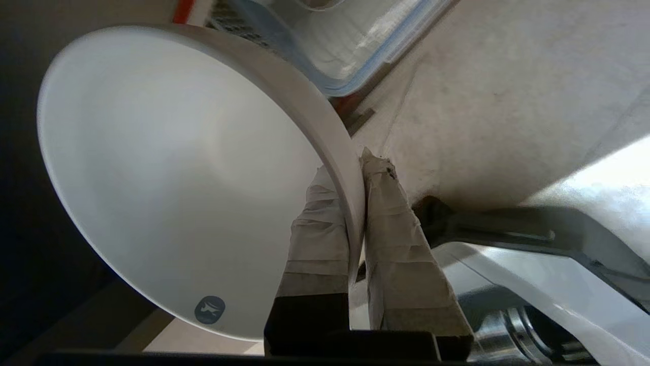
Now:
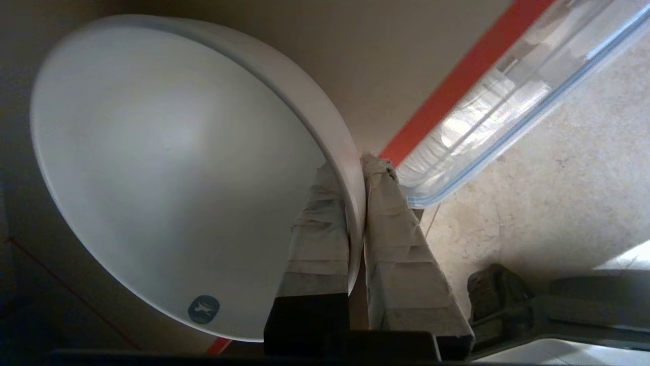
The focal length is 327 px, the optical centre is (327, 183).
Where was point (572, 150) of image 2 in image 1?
[508, 84]
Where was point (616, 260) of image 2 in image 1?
[537, 196]
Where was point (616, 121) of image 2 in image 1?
[548, 56]
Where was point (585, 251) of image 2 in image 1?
[512, 188]
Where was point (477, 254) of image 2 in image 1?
[417, 188]
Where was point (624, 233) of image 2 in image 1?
[545, 170]
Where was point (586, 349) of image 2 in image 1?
[483, 251]
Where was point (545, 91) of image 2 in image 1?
out of view
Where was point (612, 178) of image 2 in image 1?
[540, 114]
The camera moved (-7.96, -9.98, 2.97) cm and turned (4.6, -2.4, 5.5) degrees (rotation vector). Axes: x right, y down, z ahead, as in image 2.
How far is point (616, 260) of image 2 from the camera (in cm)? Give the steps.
In image 1: (537, 196)
Lens distortion: small
With the camera's turn undone = (537, 196) rotated by (-4.6, 2.4, -5.5) degrees = (559, 202)
Shift in y = 202 - 260 = -58 px
Pixels from centre = 202 - 183 = 19 px
Depth = (focal length * move down - pixels from centre * move ahead) / shift = (327 * (-9.98) - 19 * 2.97) / (-58) = (-3263.46 - 56.43) / (-58) = -3319.89 / (-58) = 57.2 cm
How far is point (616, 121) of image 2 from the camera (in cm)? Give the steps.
In image 1: (548, 56)
Lens distortion: small
With the camera's turn undone = (548, 56) rotated by (-4.6, 2.4, -5.5) degrees = (549, 61)
Shift in x = 549 - 616 = -67 px
Pixels from centre = 549 - 327 = 222 px
Depth = (focal length * move right - pixels from centre * move ahead) / shift = (327 * (-7.96) - 222 * 2.97) / (-67) = (-2602.92 - 659.34) / (-67) = -3262.26 / (-67) = 48.7 cm
